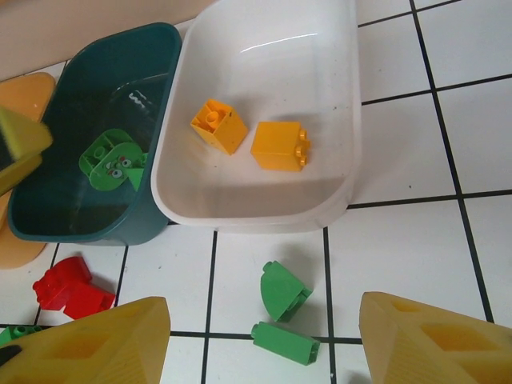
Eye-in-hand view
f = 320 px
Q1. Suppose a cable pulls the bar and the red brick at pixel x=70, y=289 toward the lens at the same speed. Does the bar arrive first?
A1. Yes.

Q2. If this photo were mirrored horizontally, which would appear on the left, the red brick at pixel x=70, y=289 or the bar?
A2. The bar.

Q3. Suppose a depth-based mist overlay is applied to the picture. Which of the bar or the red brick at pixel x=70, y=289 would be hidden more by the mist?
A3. The red brick.

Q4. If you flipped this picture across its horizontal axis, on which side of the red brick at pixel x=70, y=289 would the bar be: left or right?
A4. Right.

